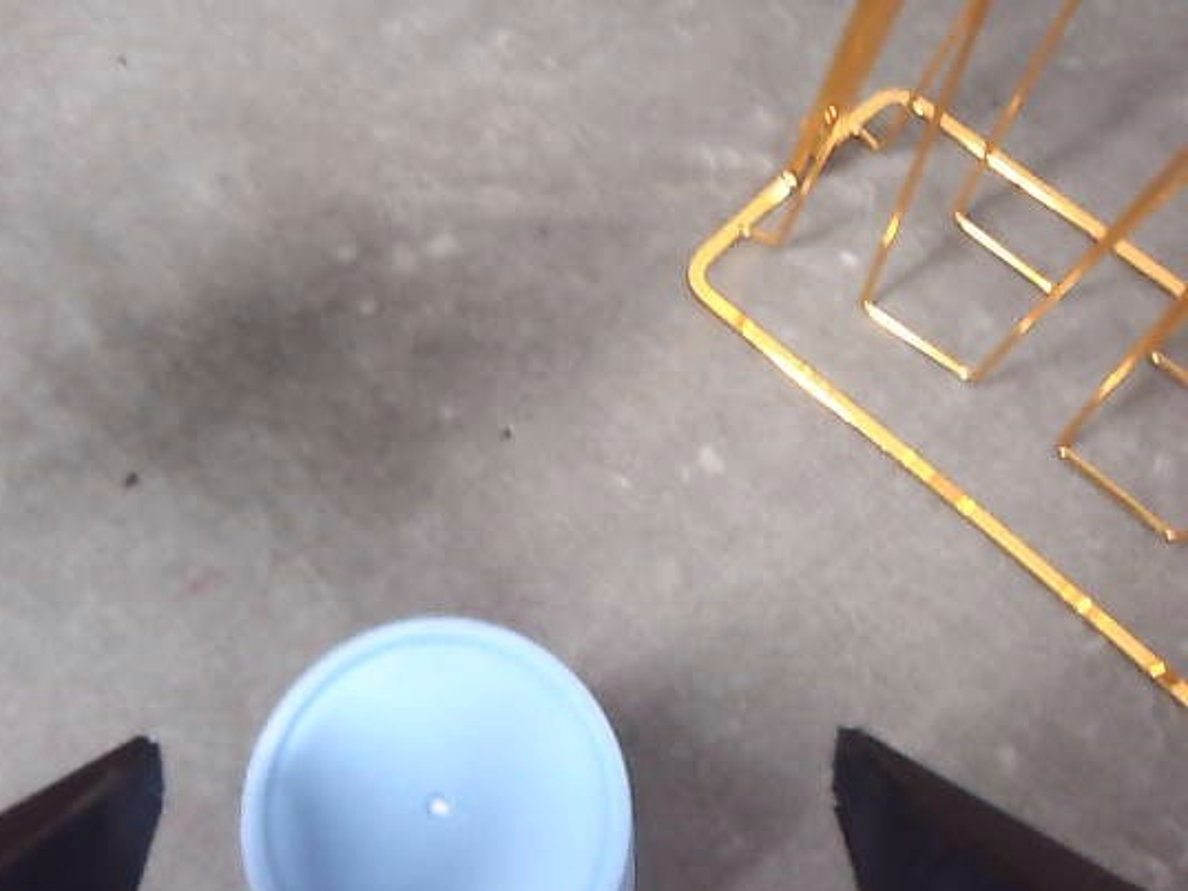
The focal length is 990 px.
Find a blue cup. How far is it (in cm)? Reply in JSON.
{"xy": [439, 816], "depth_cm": 17.9}
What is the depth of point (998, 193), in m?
0.374
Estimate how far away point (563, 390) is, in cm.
34.0
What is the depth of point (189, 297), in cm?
35.0
